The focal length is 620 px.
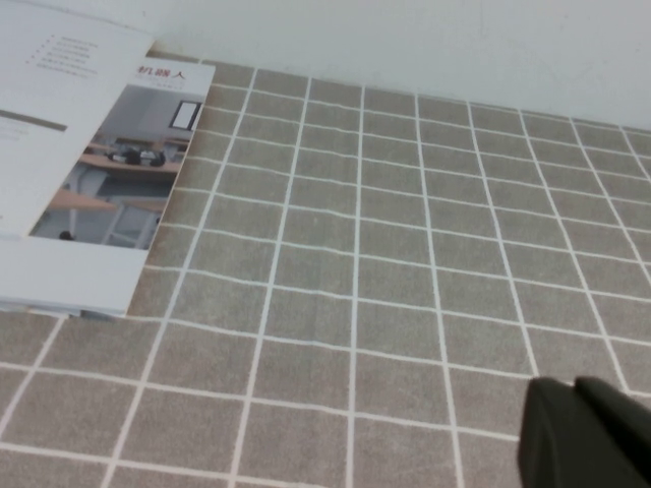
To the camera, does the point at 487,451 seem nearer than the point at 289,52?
Yes

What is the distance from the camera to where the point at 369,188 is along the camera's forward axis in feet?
1.48

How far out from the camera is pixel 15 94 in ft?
1.40

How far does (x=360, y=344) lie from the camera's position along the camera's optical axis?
0.33 meters

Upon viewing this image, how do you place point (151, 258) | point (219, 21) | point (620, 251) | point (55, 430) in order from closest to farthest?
point (55, 430), point (151, 258), point (620, 251), point (219, 21)

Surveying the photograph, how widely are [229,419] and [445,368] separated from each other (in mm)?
118

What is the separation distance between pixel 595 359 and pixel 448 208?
0.483ft

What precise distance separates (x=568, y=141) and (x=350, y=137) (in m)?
0.21

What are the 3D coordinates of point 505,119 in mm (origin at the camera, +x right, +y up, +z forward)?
(169, 129, 578)

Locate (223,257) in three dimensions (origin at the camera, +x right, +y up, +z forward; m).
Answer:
(-0.060, 0.000, 0.368)

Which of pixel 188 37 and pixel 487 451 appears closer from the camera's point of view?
pixel 487 451

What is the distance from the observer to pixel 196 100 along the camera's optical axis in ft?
1.60

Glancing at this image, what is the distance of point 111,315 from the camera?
0.32 meters

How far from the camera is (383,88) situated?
1.918 ft

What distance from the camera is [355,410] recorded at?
0.30 m

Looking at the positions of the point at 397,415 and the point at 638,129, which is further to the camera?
the point at 638,129

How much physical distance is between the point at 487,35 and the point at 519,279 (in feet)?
0.86

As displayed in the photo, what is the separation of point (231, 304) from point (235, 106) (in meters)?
0.23

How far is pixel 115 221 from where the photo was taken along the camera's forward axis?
0.36 meters

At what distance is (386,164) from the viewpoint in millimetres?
482

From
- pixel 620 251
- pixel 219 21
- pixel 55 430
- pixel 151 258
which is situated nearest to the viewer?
pixel 55 430

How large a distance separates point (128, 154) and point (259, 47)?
20.6 centimetres

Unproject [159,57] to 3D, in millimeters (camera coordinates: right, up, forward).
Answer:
(-145, 177, 550)
